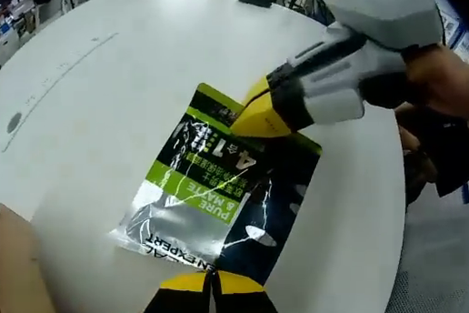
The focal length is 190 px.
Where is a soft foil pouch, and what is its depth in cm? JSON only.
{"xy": [219, 197], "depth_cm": 14.5}
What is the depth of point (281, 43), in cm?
25.7
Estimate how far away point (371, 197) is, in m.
0.17
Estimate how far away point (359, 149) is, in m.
0.19
